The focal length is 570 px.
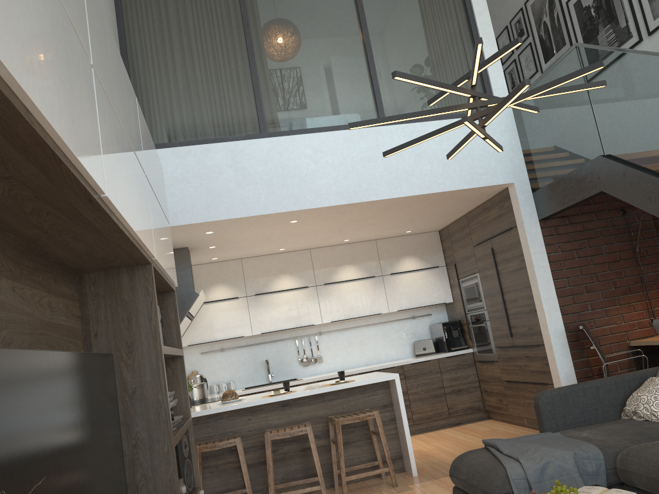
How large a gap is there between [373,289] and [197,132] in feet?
10.3

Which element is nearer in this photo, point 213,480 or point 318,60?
point 213,480

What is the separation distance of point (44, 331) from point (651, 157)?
12.9 feet

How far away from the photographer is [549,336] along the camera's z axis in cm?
523

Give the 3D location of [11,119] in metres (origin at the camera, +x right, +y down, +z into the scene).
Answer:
(-0.55, -0.22, 0.99)

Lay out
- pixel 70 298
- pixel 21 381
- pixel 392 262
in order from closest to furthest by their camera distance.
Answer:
pixel 21 381 < pixel 70 298 < pixel 392 262

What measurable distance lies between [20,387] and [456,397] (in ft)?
20.1

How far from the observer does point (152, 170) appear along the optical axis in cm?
295

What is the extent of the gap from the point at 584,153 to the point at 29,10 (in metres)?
4.52

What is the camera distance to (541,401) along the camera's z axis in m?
3.73

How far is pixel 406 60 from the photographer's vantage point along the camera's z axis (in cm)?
558

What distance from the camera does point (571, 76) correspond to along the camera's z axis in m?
2.34

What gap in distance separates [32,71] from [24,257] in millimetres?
995

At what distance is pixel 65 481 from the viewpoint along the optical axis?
1.50m

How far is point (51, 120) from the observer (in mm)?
1092

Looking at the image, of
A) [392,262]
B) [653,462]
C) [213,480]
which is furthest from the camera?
[392,262]

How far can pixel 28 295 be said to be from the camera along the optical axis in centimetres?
182

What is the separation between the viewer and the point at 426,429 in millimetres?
6720

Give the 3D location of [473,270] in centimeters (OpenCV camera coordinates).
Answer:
(167, 27, 660)

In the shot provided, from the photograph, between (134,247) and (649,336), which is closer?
(134,247)

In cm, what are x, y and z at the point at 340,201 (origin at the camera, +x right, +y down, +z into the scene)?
(10, -41, 514)

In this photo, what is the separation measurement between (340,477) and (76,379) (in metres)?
3.64

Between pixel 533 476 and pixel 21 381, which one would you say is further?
pixel 533 476
